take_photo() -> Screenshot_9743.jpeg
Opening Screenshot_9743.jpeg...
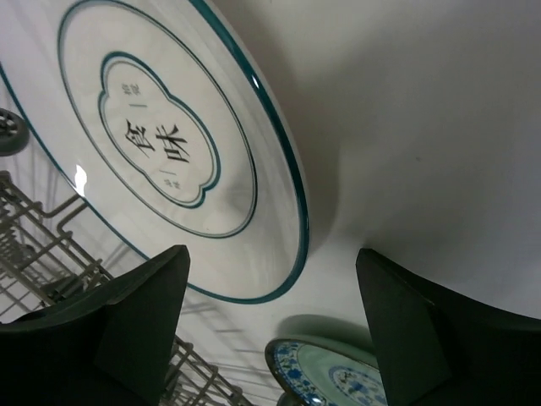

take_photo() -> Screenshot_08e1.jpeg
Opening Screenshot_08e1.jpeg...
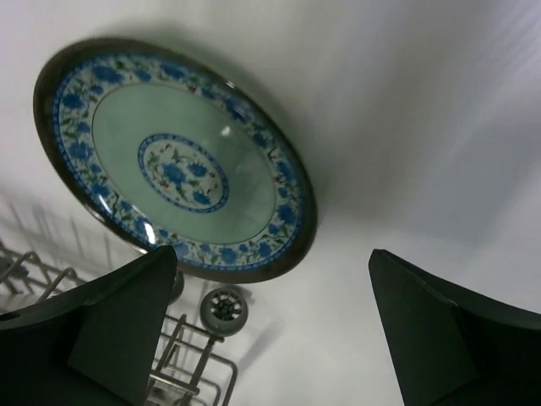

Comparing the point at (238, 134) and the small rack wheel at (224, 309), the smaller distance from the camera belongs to the point at (238, 134).
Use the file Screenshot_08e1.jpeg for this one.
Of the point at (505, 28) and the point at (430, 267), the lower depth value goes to the point at (505, 28).
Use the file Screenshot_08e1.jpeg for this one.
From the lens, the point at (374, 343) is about 24.5 centimetres away.
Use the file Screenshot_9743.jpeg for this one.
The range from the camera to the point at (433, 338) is 7.6 centimetres.
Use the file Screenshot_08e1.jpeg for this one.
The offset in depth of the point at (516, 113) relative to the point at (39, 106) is -4.5 centimetres.
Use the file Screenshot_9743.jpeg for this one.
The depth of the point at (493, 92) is 8.3 centimetres.
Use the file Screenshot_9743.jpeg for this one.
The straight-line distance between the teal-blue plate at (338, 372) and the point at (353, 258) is 11.9 centimetres.
